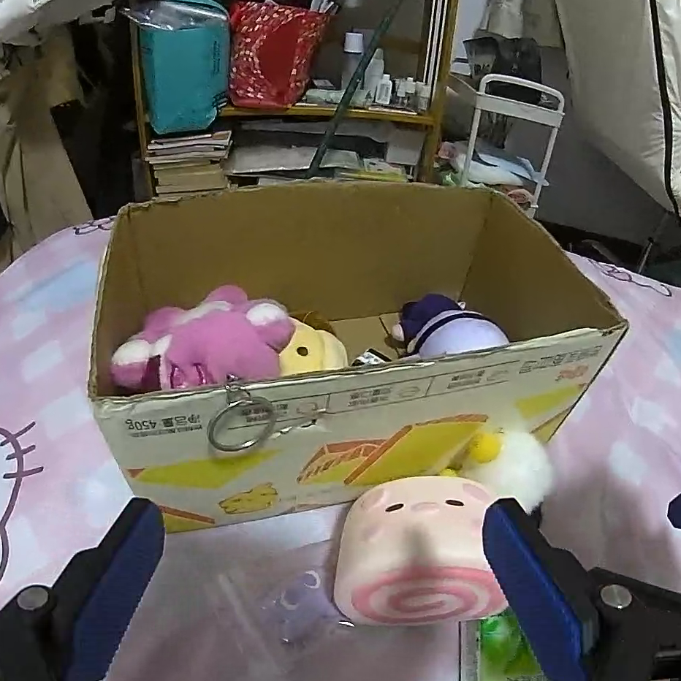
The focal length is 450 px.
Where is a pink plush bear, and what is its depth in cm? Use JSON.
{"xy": [230, 335], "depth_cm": 16.3}
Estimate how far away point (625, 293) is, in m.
0.43
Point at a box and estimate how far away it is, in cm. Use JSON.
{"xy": [348, 253], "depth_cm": 28.4}
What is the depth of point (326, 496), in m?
0.22
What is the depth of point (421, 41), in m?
0.91
